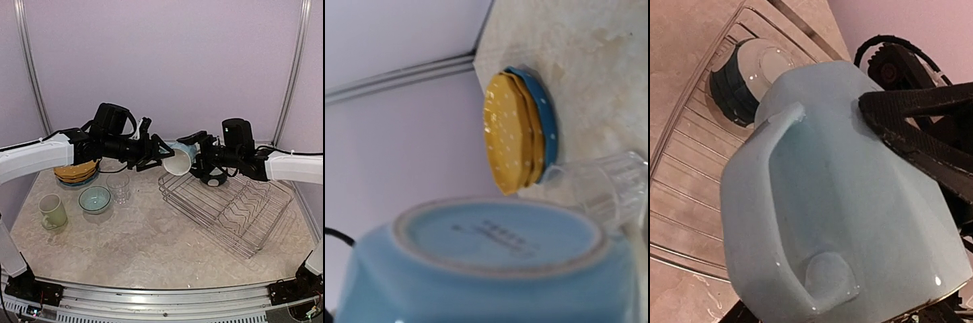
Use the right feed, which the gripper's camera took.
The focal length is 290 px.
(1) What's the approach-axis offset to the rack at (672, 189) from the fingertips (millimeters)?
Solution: around 173 mm
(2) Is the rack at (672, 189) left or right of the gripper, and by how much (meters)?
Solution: left 0.17 m
